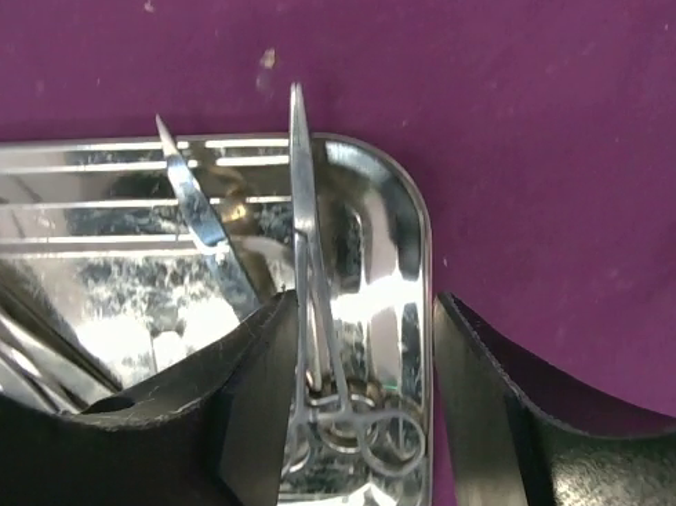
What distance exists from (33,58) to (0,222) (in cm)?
5.7

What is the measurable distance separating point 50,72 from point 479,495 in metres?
0.173

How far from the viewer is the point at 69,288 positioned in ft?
0.644

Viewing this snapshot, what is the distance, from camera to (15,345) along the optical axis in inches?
8.02

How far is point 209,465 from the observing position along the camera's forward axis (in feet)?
0.231

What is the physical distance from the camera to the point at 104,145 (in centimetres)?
17.9

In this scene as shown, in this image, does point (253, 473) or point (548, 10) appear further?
point (548, 10)

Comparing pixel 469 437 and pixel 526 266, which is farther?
pixel 526 266

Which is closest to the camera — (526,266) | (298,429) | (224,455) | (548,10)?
(224,455)

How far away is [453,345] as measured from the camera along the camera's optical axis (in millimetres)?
117

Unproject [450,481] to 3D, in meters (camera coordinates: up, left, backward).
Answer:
(-0.088, -0.043, -0.208)

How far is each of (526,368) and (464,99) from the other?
0.334 ft

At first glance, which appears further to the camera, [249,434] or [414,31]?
[414,31]

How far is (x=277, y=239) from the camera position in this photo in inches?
7.26

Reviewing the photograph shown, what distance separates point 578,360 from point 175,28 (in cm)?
17.4

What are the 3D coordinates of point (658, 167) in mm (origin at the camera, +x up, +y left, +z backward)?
(27, -103, -166)

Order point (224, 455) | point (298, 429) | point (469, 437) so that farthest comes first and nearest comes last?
point (298, 429) > point (469, 437) > point (224, 455)

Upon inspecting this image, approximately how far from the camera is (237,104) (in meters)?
0.173

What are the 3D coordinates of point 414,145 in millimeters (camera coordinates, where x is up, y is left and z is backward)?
(34, -24, -171)

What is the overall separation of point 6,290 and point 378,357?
5.30 inches

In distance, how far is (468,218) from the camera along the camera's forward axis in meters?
0.177

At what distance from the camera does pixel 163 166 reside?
0.180 meters

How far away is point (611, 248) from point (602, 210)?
1.4cm
